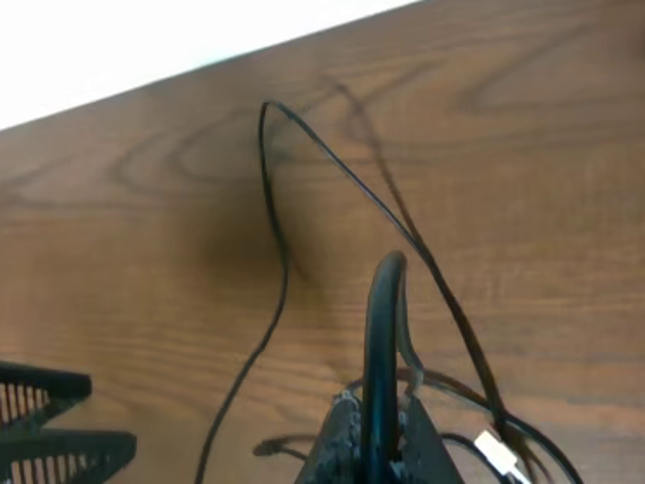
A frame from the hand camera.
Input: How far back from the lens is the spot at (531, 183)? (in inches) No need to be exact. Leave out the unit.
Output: 15
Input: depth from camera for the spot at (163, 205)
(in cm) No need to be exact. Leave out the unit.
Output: 58
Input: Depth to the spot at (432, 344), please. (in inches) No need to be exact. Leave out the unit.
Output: 16
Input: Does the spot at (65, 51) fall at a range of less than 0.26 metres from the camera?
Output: no
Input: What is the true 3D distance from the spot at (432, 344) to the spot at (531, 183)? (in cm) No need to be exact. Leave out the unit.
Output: 14
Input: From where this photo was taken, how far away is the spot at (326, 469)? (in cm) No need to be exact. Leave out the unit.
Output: 7
